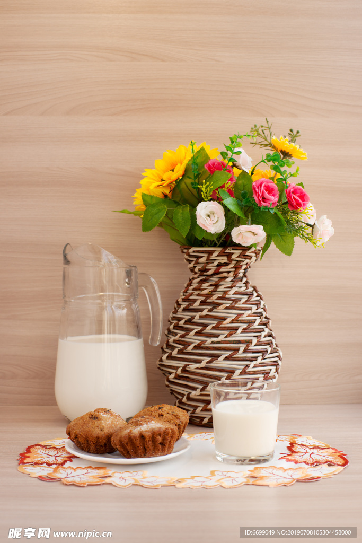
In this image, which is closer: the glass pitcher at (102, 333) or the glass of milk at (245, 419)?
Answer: glass of milk
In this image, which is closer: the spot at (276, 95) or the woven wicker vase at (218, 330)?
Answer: woven wicker vase at (218, 330)
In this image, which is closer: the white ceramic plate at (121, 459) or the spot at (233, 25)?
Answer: white ceramic plate at (121, 459)
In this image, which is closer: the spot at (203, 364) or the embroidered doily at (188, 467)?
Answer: embroidered doily at (188, 467)
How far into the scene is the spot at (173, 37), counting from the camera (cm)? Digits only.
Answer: 106.9
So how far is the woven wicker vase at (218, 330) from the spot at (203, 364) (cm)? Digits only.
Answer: 4.8
